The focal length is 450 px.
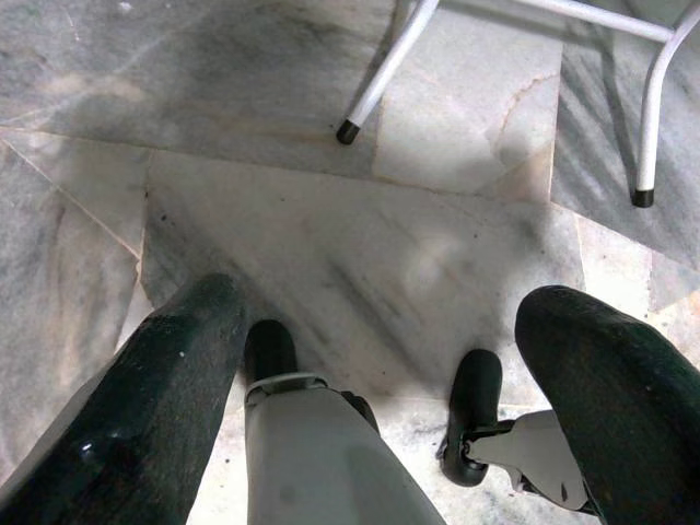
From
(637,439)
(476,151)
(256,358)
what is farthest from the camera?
(476,151)

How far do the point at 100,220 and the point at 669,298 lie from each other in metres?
0.916

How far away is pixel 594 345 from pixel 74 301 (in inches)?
26.96

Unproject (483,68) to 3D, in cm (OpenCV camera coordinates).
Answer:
(21.3, -32.8, 73.0)

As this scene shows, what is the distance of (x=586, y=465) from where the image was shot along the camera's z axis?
0.255 feet

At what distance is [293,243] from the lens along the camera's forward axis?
2.151ft

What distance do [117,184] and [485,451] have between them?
0.626 m

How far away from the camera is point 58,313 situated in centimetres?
60.5

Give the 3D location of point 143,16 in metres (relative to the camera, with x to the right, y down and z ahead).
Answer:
(-0.319, -0.376, 0.660)

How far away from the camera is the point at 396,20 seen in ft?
2.332

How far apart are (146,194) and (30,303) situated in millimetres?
213

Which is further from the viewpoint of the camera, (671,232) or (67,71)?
(671,232)

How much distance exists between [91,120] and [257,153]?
0.240m

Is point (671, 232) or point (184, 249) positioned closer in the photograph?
point (184, 249)

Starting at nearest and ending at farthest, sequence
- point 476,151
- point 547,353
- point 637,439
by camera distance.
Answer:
point 637,439, point 547,353, point 476,151

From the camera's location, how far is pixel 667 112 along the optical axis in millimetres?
784

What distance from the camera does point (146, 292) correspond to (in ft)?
2.037

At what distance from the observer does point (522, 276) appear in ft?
2.328

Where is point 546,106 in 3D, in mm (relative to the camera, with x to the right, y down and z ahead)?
(322, -270, 743)

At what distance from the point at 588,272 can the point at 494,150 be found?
0.255 metres

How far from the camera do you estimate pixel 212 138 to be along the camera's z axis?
654 mm

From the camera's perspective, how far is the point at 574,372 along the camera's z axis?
8.1 centimetres
